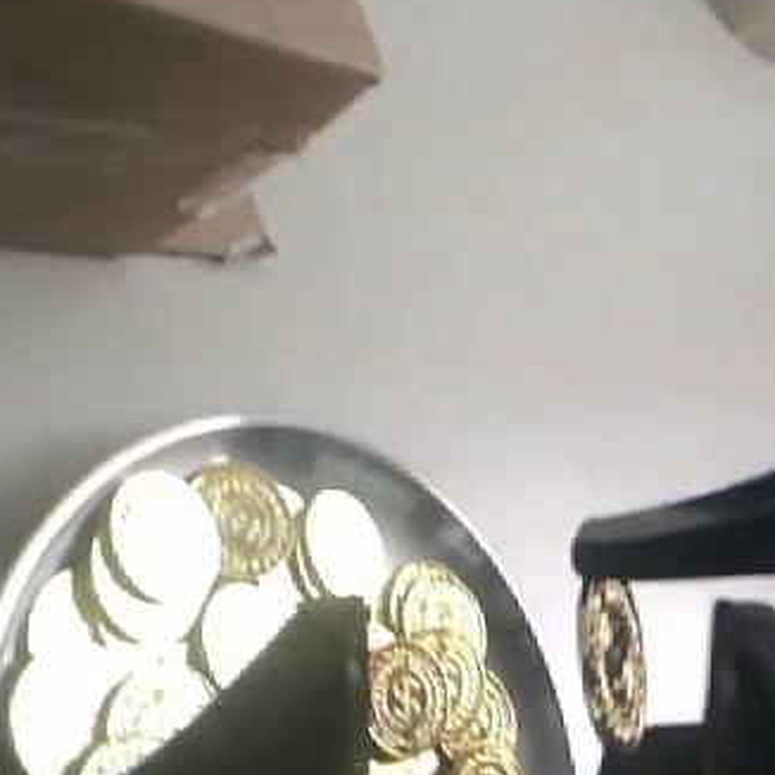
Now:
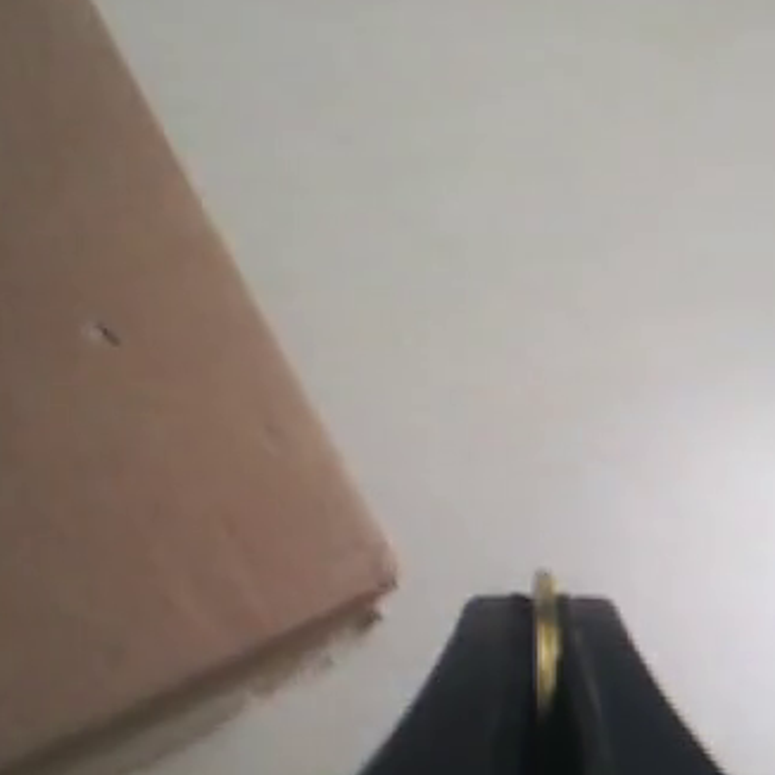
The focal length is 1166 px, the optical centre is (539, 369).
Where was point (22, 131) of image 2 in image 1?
out of view
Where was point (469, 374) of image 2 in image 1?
[382, 139]
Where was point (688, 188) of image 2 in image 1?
[578, 114]
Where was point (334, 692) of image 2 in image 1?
[224, 300]
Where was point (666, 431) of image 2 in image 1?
[531, 268]
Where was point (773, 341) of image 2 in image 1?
[625, 253]
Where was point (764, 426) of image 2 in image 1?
[607, 307]
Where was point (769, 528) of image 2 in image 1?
[598, 379]
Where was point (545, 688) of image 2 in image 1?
on the gripper
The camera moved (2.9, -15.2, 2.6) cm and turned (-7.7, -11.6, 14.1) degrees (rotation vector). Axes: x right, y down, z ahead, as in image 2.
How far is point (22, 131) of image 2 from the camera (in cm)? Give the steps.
In image 1: out of view, so can't triangulate
Depth ~ 26.1 cm
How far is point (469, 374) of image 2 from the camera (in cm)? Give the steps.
In image 1: (382, 139)
Lens distortion: small
Without the rotation = (382, 139) rotated by (7.7, 11.6, -14.1) degrees = (544, -7)
Disparity in y = -7 - 374 = -381 px
Pixels from centre = -7 - 369 = -376 px
Depth = (focal length * move down - pixels from centre * move ahead) / disparity = (1166 * (-15.2) - (-376) * 2.6) / (-381) = (-17723.2 - (-977.6)) / (-381) = -16745.6 / (-381) = 44.0 cm
